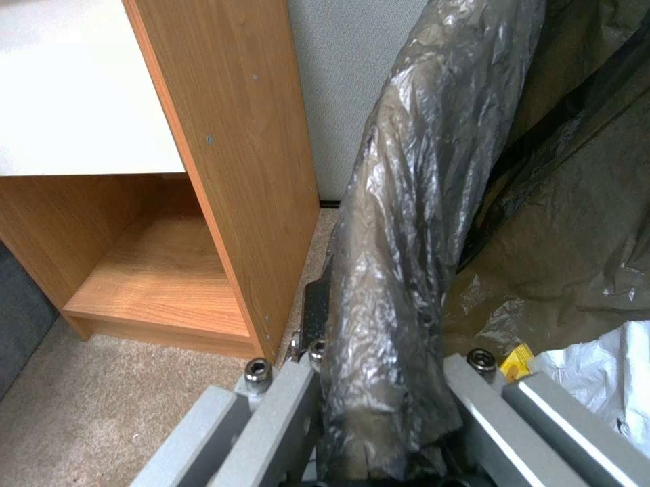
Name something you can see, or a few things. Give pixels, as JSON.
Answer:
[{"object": "black bag", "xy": [400, 237]}]

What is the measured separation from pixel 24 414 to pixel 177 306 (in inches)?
9.90

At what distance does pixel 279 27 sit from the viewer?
1.439ft

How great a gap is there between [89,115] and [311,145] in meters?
0.333

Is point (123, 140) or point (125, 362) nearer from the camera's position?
point (123, 140)

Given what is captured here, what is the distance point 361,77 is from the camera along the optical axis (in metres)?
0.454

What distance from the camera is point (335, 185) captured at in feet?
2.026

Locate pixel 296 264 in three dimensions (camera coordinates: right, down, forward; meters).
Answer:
(-0.047, 0.021, 0.558)

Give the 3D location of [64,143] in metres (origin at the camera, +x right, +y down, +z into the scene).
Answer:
(-0.268, -0.081, 0.340)

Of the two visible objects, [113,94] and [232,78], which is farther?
[232,78]

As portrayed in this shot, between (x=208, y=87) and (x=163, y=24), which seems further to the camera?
(x=208, y=87)

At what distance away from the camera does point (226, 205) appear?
1.173 ft

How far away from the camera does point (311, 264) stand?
594 mm

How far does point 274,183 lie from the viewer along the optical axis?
46.4 centimetres

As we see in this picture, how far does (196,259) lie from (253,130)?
22.8 cm

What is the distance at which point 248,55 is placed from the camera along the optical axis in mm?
378

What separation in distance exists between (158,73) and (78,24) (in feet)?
0.237

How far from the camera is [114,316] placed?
505mm
